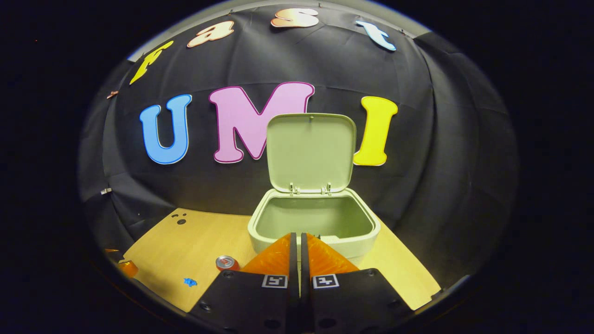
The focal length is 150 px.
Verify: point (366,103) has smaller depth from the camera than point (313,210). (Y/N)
N
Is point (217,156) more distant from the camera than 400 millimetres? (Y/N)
Y
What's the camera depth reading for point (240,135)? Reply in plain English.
From where the picture was taken, point (240,135) is about 454 millimetres away.
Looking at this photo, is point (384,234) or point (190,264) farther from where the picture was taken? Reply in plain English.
Of the pair point (384,234) and point (190,264), the one farther out is point (384,234).
